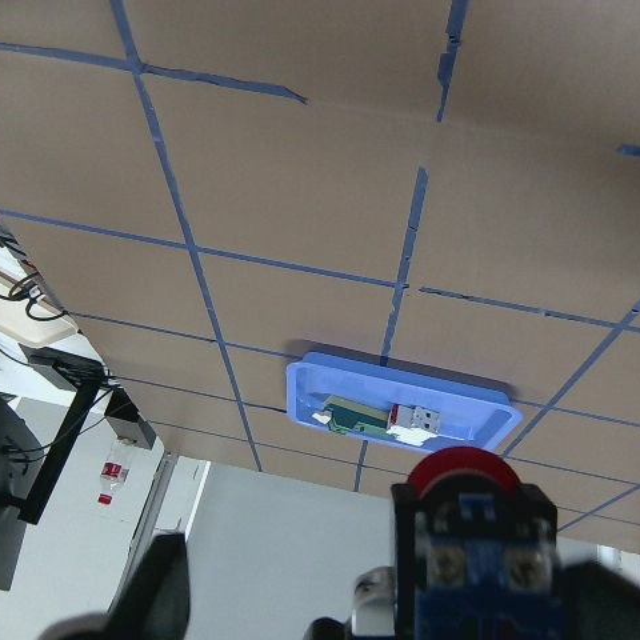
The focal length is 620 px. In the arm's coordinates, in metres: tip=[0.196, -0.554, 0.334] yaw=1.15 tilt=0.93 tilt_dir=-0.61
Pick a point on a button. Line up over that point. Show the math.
Button: at (472, 534)
Going straight down, the gripper lands: above the picture
Offset right in the picture ≈ 0.023 m
Offset up in the picture ≈ 0.010 m (measured parallel to the ground, though from here the point appears below the landing spot)
Picture right, in the arm's axes = (cos(yaw), sin(yaw)) = (cos(1.15), sin(1.15)) = (0.408, 0.913)
Picture up, in the arm's axes = (-sin(yaw), cos(yaw)) = (-0.913, 0.408)
Move = offset right · picture right + offset up · picture up = 0.023 · (0.408, 0.913) + 0.010 · (-0.913, 0.408) = (0.000, 0.025) m
New position = tip + move = (0.196, -0.554) + (0.000, 0.025) = (0.196, -0.529) m
Distance to move = √(0.000² + 0.025²) = 0.025 m
Lined up before moving (within 0.02 m)? 0.025 ≥ 0.02, so no
